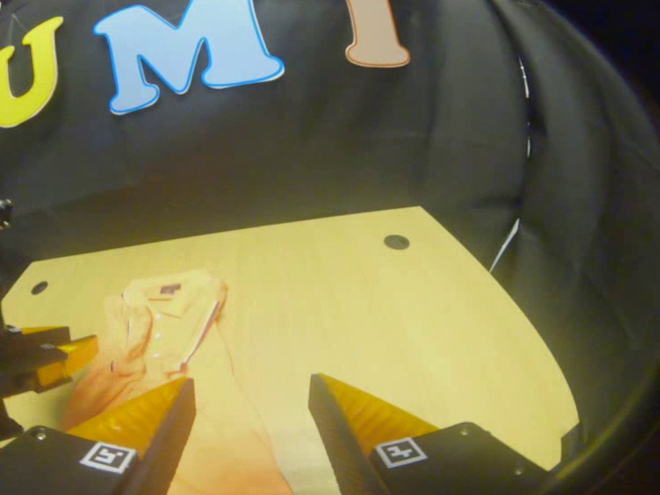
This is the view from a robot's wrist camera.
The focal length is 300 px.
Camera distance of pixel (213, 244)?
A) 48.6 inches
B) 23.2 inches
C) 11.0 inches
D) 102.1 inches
B
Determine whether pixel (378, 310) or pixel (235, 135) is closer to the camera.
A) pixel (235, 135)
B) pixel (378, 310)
B
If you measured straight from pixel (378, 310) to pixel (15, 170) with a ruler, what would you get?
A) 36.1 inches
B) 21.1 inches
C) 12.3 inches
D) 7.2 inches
A
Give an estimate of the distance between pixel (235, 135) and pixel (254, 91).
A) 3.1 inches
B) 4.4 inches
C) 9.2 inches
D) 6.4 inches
B
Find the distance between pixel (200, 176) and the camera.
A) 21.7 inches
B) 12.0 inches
A
